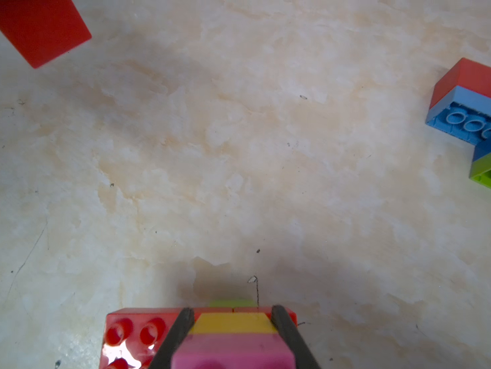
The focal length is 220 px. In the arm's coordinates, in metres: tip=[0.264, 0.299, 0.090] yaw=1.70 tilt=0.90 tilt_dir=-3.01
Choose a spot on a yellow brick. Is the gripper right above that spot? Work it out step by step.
Yellow brick: pixel (213, 323)
Spot straight below the gripper: (234, 320)
Gap right in the picture ≈ -0.008 m
Gap up in the picture ≈ 0.000 m
Picture right, in the arm's axes = (cos(yaw), sin(yaw)) = (cos(1.70), sin(1.70)) = (-0.129, 0.992)
Picture up, in the arm's axes = (-sin(yaw), cos(yaw)) = (-0.992, -0.129)
Move = gap right × picture right + gap up × picture up = -0.008 × (-0.129, 0.992) + 0.000 × (-0.992, -0.129) = (0.001, -0.008) m
New position = tip + move = (0.264, 0.299) + (0.001, -0.008) = (0.265, 0.291) m
Distance to move = √(0.001² + (-0.008)²) = 0.008 m
Lined up (within 0.02 m)? 0.008 < 0.02, so yes
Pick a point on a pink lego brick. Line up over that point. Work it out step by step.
Pink lego brick: pixel (222, 366)
Spot straight below the gripper: (234, 320)
Gap right in the picture ≈ -0.003 m
Gap up in the picture ≈ -0.008 m
Picture right, in the arm's axes = (cos(yaw), sin(yaw)) = (cos(1.70), sin(1.70)) = (-0.129, 0.992)
Picture up, in the arm's axes = (-sin(yaw), cos(yaw)) = (-0.992, -0.129)
Move = gap right × picture right + gap up × picture up = -0.003 × (-0.129, 0.992) + (-0.008) × (-0.992, -0.129) = (0.008, -0.002) m
New position = tip + move = (0.264, 0.299) + (0.008, -0.002) = (0.272, 0.297) m
Distance to move = √(0.008² + (-0.002)²) = 0.008 m
Lined up before moving (within 0.02 m)? 0.008 < 0.02, so yes
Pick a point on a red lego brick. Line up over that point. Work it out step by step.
Red lego brick: pixel (45, 28)
Spot straight below the gripper: (234, 320)
Gap right in the picture ≈ -0.088 m
Gap up in the picture ≈ 0.112 m
Picture right, in the arm's axes = (cos(yaw), sin(yaw)) = (cos(1.70), sin(1.70)) = (-0.129, 0.992)
Picture up, in the arm's axes = (-sin(yaw), cos(yaw)) = (-0.992, -0.129)
Move = gap right × picture right + gap up × picture up = -0.088 × (-0.129, 0.992) + 0.112 × (-0.992, -0.129) = (-0.100, -0.102) m
New position = tip + move = (0.264, 0.299) + (-0.100, -0.102) = (0.164, 0.197) m
Distance to move = √((-0.100)² + (-0.102)²) = 0.143 m
Lined up before moving (within 0.02 m)? 0.143 ≥ 0.02, so no
